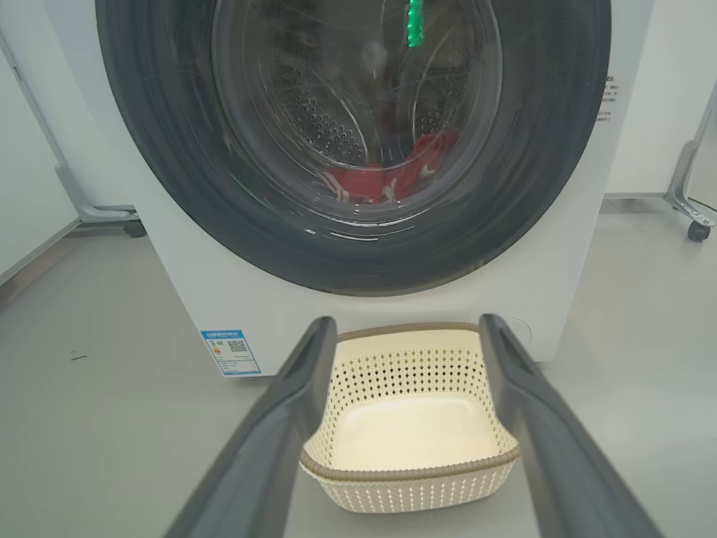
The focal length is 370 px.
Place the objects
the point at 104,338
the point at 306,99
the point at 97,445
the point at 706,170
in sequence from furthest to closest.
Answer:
1. the point at 706,170
2. the point at 104,338
3. the point at 97,445
4. the point at 306,99

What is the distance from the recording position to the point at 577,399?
53.0cm

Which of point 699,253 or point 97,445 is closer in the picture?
point 97,445

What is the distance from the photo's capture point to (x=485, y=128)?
0.392 m

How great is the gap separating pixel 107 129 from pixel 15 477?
0.480 meters

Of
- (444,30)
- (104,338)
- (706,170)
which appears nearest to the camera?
(444,30)

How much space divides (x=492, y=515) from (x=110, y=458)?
519 millimetres

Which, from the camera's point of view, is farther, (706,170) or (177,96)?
(706,170)

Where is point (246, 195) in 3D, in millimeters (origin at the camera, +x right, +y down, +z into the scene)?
(-127, -85, 439)

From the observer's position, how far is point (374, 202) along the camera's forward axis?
465 millimetres

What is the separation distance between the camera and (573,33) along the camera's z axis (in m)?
0.303

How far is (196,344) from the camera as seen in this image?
2.271ft

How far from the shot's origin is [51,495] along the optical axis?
19.05 inches

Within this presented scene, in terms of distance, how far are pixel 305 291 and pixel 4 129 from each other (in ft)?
2.866

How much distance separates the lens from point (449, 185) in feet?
1.389

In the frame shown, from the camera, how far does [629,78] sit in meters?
0.339

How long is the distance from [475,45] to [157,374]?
667 millimetres

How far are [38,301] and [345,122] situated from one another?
78.9cm

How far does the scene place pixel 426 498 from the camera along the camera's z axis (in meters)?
0.403

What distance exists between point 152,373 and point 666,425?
82.2cm

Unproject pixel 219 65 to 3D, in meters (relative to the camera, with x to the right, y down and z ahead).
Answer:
(-0.141, -0.210, 0.397)

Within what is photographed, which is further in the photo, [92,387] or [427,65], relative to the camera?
[92,387]

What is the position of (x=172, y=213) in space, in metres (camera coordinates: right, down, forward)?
(-0.226, -0.069, 0.478)
